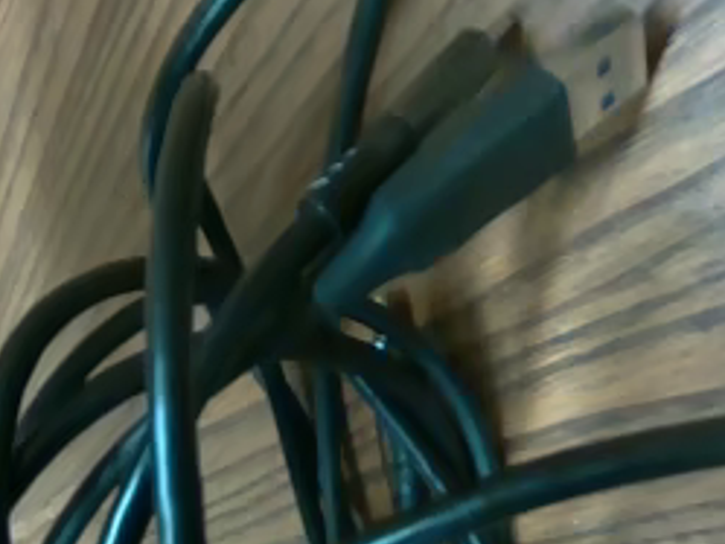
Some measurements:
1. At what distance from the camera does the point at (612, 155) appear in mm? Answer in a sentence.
It's 131 millimetres away.
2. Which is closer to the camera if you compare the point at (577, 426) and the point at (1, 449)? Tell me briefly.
Looks like the point at (1, 449).
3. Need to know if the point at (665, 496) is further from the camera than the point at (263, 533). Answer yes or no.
No
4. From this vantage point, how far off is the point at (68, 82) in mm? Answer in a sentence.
That's 238 millimetres.
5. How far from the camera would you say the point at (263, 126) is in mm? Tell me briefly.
Somewhere near 183 millimetres.
